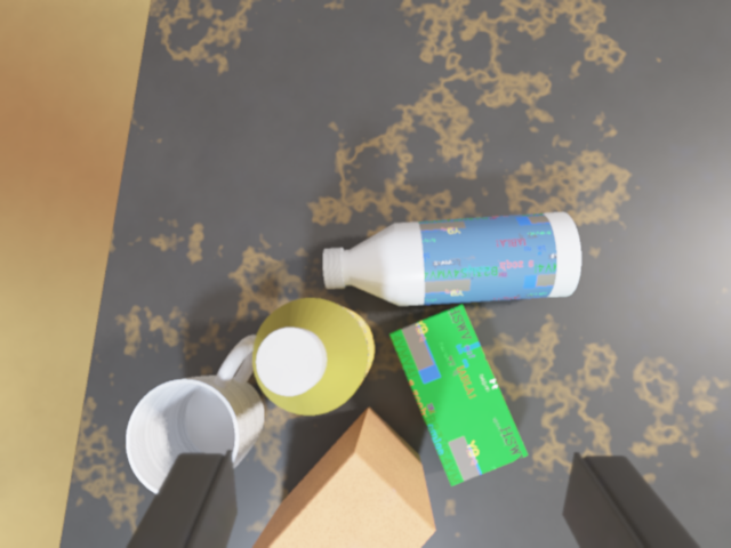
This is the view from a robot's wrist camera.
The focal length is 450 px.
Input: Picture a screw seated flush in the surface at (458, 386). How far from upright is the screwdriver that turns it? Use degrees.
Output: 0°
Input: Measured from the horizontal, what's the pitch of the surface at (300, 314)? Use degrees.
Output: 58°
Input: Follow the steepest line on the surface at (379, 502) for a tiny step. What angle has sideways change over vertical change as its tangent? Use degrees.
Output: 90°
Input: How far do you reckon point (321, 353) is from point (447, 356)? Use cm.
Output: 13.9 cm
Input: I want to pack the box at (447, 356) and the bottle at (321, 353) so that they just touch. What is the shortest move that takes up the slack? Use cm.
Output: 1.3 cm
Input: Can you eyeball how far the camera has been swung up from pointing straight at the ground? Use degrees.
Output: 8°
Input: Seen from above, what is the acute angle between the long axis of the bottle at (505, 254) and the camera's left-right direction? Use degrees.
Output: 3°
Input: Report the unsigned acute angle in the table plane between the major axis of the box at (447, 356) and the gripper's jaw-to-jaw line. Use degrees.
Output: 67°
